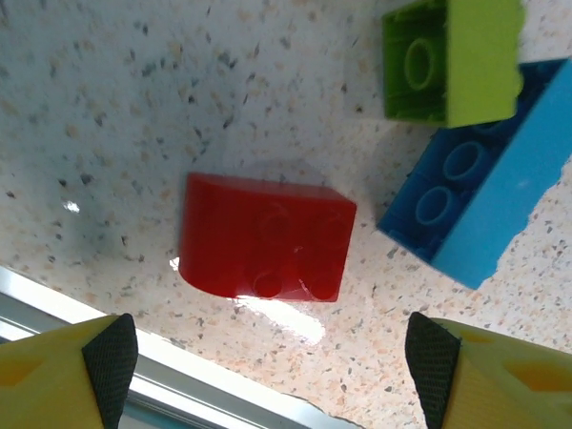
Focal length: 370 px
Q: If a cursor that belongs on the red lego at (261, 238) sat on the green lego at (452, 75) instead, which way would it be off, right or left?
A: right
Q: With a horizontal ruler's zero at the left edge of the photo, which has the smaller reading, the red lego at (261, 238) or the green lego at (452, 75)?
A: the red lego
Q: Trimming the image upward from its lower edge, which of the green lego at (452, 75) or the red lego at (261, 238) is the first to be trimmed off?
A: the red lego
